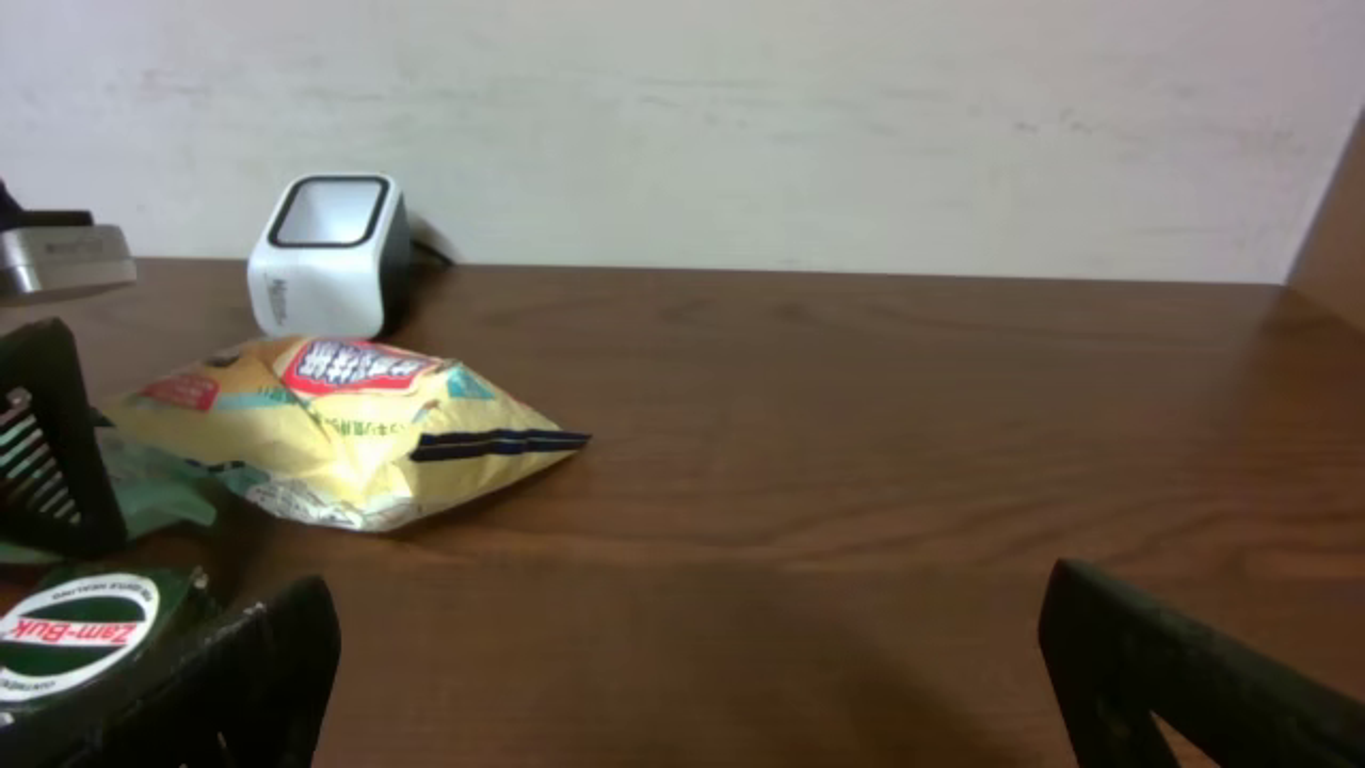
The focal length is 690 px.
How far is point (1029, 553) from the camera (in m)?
0.330
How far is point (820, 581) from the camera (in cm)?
31.5
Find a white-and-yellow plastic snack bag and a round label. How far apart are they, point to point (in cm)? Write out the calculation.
White-and-yellow plastic snack bag: at (357, 434), depth ~ 32.6 cm
Round label: at (77, 626), depth ~ 25.7 cm
Gap in the image plane ~ 9.9 cm
Depth gap = 32.6 - 25.7 = 6.9 cm
Straight-line distance = sqrt(gap in the image plane**2 + depth gap**2) = sqrt(9.9**2 + 6.9**2) = 12.1 cm
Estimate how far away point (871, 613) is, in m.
0.299
